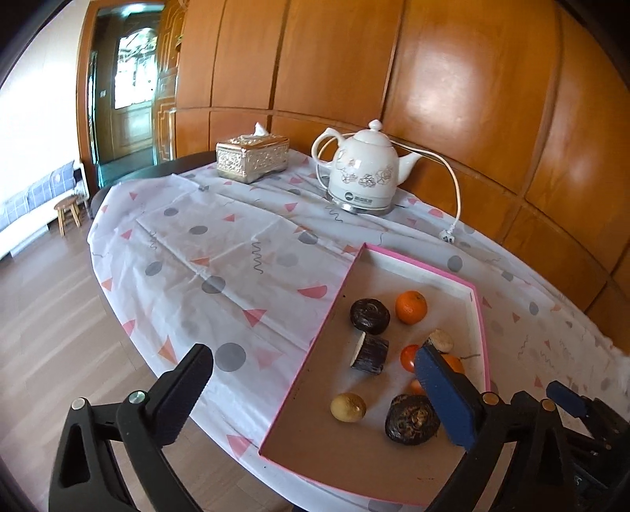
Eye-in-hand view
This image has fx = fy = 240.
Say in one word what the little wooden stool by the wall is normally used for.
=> Sitting
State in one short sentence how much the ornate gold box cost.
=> I can't tell its price from the photo.
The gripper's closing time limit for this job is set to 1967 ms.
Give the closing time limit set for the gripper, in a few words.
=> 1967 ms
Quick check: how far is the gold tissue box located at <252, 158> from the small yellowish fruit located at <347, 407>?
=> 21.5 inches.
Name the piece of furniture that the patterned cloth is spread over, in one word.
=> Table
